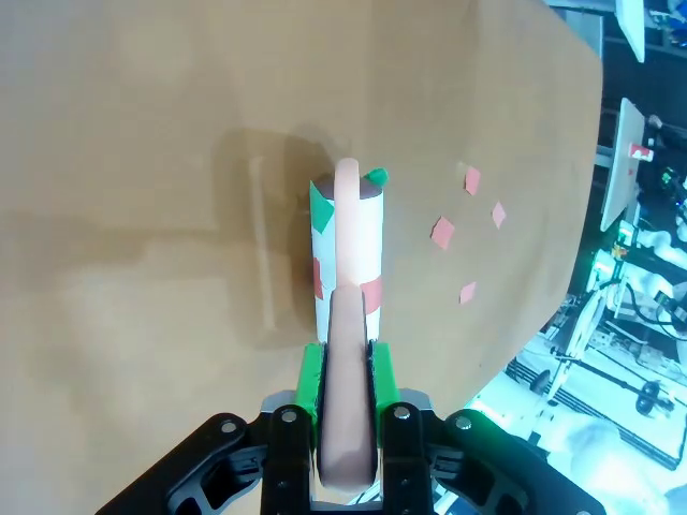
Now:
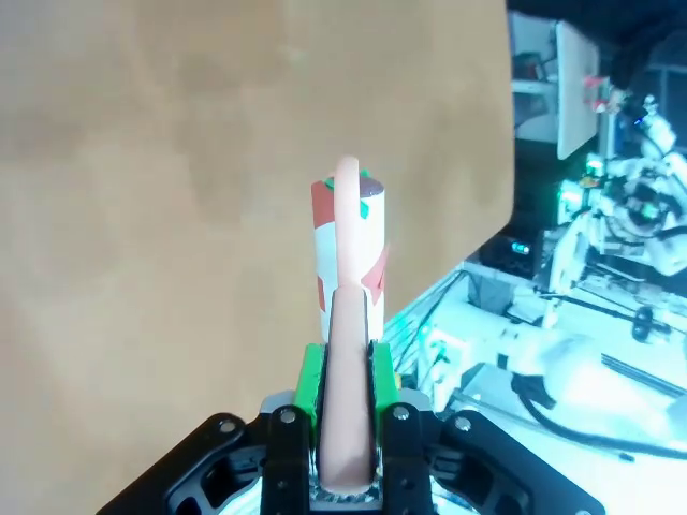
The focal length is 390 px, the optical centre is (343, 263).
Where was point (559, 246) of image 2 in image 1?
[583, 311]
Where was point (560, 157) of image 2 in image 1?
[602, 228]
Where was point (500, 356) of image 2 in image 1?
[534, 434]
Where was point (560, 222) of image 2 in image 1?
[588, 289]
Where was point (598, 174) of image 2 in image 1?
[627, 242]
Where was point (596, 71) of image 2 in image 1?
[641, 141]
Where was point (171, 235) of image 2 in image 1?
hidden
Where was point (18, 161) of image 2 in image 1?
[173, 298]
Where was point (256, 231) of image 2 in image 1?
[395, 354]
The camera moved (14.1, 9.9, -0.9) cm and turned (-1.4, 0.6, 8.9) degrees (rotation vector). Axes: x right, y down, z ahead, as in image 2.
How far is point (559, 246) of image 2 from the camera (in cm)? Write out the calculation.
In image 1: (583, 311)
Lens distortion: too large to triangulate
Depth by eye ~ 167.0 cm
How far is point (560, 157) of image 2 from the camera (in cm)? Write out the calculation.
In image 1: (602, 228)
Lens distortion: too large to triangulate
Depth by eye ~ 144.3 cm
